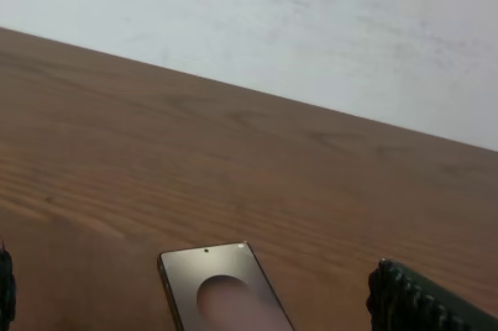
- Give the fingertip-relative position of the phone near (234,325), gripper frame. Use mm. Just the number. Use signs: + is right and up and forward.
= +23, -154, +114
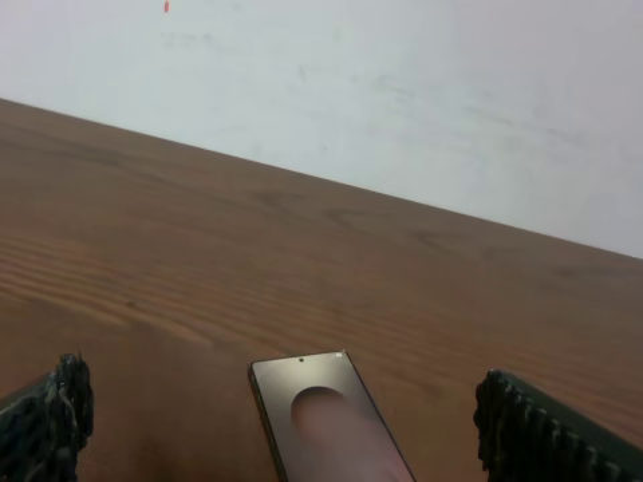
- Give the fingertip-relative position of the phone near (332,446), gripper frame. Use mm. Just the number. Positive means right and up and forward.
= +25, -155, +111
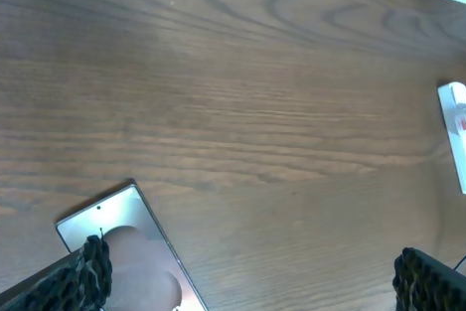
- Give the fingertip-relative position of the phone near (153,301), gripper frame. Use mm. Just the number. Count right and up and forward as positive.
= -100, -190, +141
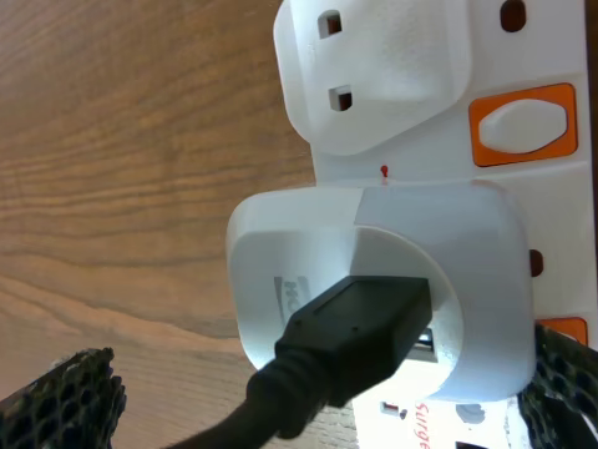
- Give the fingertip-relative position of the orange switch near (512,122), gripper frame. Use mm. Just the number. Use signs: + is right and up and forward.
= +47, +55, +17
